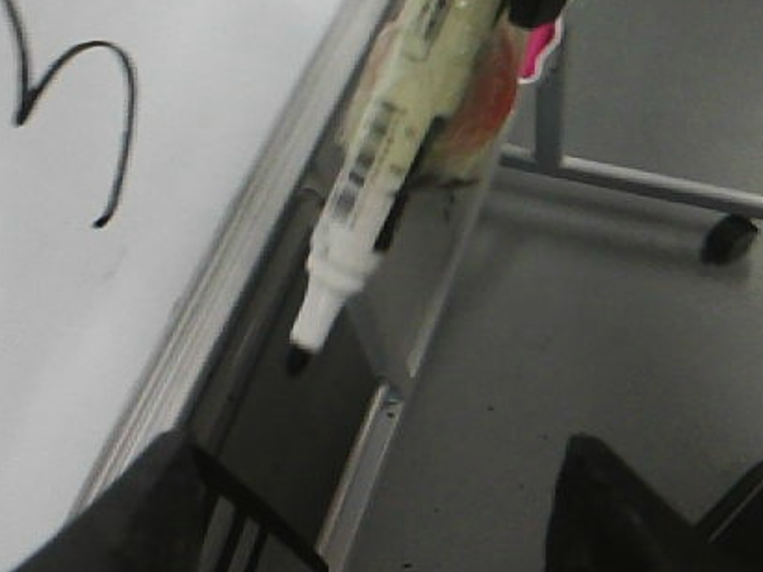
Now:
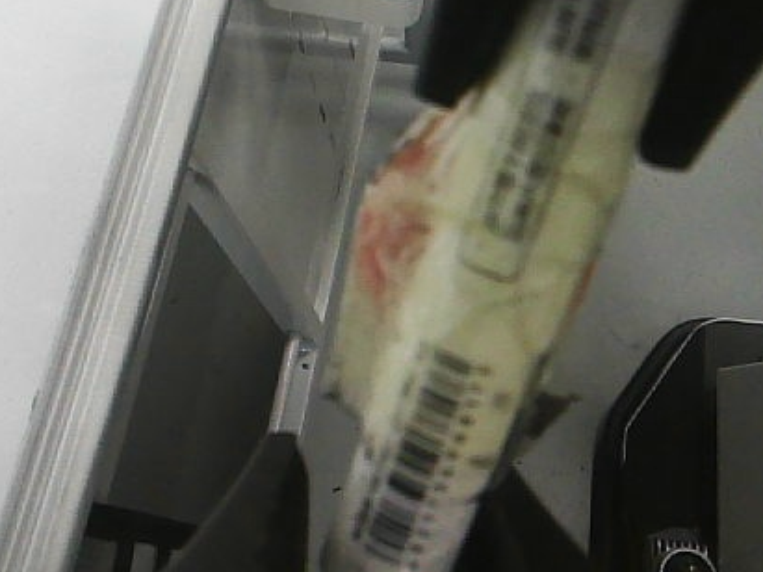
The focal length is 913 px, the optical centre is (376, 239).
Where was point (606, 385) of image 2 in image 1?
[690, 508]
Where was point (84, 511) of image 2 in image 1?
[196, 393]
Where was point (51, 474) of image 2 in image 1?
[178, 359]
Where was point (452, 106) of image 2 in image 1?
moved
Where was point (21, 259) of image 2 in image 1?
[185, 201]
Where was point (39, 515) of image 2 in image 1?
[165, 385]
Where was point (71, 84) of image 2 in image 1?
[241, 87]
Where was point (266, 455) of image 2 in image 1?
on the gripper
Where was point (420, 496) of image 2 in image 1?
moved
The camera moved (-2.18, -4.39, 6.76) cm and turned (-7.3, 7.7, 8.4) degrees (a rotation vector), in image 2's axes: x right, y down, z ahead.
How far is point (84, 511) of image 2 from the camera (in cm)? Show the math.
Match in image 1: (196, 393)
Lens distortion: small
Without the rotation = (196, 393) rotated by (7.3, -7.7, -8.4) degrees = (85, 313)
Disparity in y = 313 - 511 = -198 px
Pixels from centre = 313 - 239 = 74 px
Depth = (focal length * move down - pixels from centre * move ahead) / disparity = (913 * (-4.39) - 74 * 6.76) / (-198) = (-4008.07 - 500.24) / (-198) = -4508.31 / (-198) = 22.8 cm
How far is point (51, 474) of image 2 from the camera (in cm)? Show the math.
Match in image 1: (178, 359)
Lens distortion: small
Without the rotation = (178, 359) rotated by (7.3, -7.7, -8.4) degrees = (60, 282)
Disparity in y = 282 - 474 = -192 px
Pixels from centre = 282 - 239 = 43 px
Depth = (focal length * move down - pixels from centre * move ahead) / disparity = (913 * (-4.39) - 43 * 6.76) / (-192) = (-4008.07 - 290.68) / (-192) = -4298.75 / (-192) = 22.4 cm
